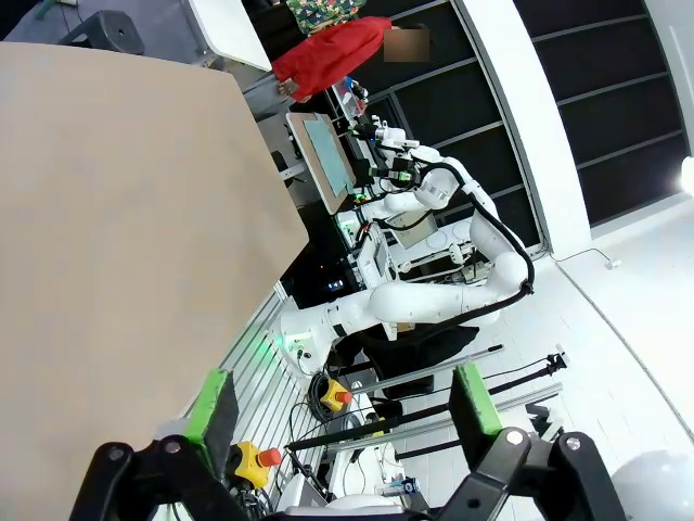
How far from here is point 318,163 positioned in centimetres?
209.4

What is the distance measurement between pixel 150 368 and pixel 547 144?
478.5 cm

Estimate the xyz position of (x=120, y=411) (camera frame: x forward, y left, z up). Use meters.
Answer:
(0.397, 0.271, -0.174)

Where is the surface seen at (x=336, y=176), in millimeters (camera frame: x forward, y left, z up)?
(2389, 59, 557)

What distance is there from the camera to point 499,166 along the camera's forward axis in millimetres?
4603

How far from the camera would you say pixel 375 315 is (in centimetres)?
107.8

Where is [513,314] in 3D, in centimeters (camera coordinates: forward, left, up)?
(392.4, -178.2, -50.7)

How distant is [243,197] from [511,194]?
14.959 ft

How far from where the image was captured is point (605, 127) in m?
3.900

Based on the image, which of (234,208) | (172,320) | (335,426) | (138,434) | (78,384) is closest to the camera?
(78,384)

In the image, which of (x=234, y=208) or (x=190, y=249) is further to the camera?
(x=234, y=208)

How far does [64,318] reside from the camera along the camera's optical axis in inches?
14.42

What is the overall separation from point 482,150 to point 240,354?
444.5 centimetres

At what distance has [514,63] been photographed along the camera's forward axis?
381.9 cm

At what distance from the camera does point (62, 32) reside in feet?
4.143

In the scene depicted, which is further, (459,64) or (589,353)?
(459,64)

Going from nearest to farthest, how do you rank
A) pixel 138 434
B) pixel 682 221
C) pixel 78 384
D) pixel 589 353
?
pixel 78 384
pixel 138 434
pixel 589 353
pixel 682 221

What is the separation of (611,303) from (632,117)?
2.539 metres

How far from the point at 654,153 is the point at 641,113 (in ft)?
1.864

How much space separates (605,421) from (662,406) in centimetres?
44.3

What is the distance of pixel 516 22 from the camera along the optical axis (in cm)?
360.5

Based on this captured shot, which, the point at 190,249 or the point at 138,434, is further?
the point at 190,249

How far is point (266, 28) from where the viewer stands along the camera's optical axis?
9.413 feet
